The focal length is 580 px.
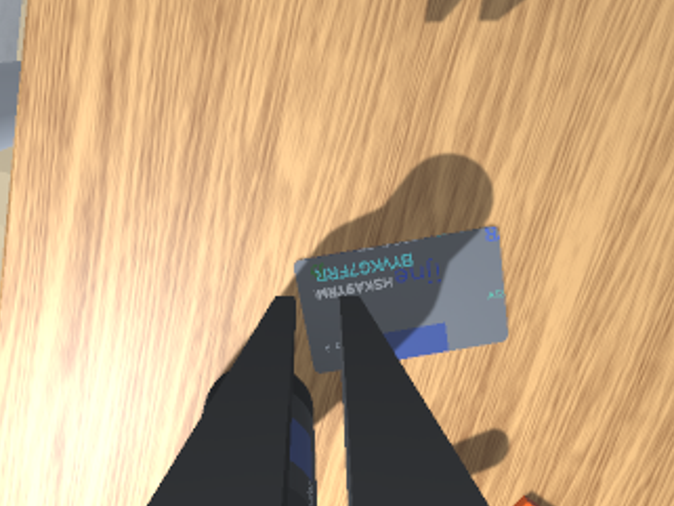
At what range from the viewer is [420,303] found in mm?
251

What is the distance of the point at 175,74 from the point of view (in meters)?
0.210

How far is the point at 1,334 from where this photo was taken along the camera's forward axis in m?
0.244

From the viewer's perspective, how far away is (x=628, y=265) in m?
0.251

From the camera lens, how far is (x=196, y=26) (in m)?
0.204

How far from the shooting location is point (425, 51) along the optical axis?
21.3 centimetres

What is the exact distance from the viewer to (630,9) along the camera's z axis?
212mm
